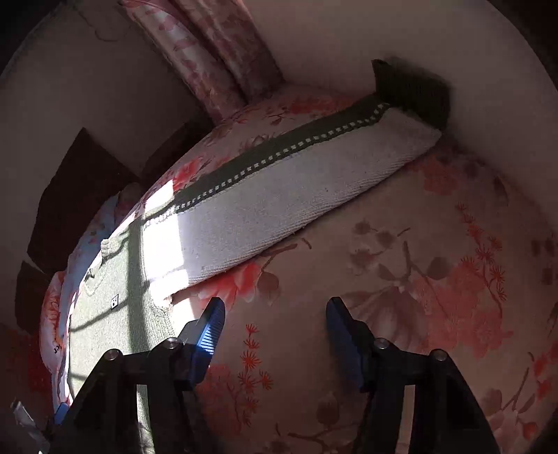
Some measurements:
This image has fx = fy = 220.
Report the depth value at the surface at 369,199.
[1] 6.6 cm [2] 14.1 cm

2

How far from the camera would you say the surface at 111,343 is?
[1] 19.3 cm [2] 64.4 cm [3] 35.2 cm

1

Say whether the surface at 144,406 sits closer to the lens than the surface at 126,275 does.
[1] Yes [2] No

1

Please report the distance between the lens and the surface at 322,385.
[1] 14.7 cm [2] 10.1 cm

2

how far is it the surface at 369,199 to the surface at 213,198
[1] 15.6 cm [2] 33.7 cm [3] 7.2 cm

1

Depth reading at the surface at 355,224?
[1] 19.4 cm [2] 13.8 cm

2

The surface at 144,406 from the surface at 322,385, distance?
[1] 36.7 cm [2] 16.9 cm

2

